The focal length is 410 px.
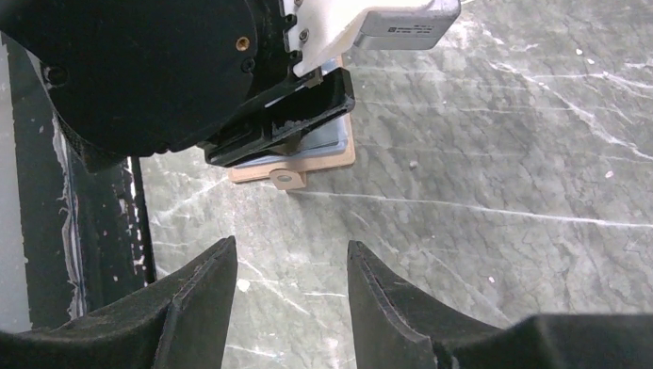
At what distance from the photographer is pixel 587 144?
0.296 metres

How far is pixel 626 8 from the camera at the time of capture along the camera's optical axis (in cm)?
31.2

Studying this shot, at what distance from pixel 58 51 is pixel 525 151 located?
29.5cm

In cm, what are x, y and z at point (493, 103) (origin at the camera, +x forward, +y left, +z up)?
(31.3, -12.4, 6.1)

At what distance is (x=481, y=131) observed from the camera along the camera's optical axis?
12.22 inches

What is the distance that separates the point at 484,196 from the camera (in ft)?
0.984

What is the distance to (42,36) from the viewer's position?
82 mm

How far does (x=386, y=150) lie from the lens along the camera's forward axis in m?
0.319

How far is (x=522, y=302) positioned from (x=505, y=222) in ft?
0.181

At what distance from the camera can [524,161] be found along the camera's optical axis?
11.84 inches

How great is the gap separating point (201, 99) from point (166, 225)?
24.9 centimetres

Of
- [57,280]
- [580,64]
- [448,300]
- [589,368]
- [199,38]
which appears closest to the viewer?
[589,368]

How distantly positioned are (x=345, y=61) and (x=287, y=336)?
8.77 inches

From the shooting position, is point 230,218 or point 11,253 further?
point 11,253

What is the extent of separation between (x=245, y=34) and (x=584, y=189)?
0.272 metres

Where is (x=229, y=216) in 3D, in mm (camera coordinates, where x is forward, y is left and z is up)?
(329, 79, -27)

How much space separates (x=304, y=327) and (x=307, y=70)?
0.196 metres

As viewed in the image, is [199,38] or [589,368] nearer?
[589,368]

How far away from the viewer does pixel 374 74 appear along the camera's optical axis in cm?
33.4

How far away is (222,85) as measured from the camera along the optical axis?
0.384 ft

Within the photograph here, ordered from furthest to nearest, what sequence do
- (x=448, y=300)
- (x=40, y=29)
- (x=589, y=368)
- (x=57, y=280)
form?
1. (x=57, y=280)
2. (x=448, y=300)
3. (x=40, y=29)
4. (x=589, y=368)

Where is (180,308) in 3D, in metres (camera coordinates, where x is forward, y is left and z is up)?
(0.082, 0.030, -0.026)

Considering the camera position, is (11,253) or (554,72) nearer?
(554,72)
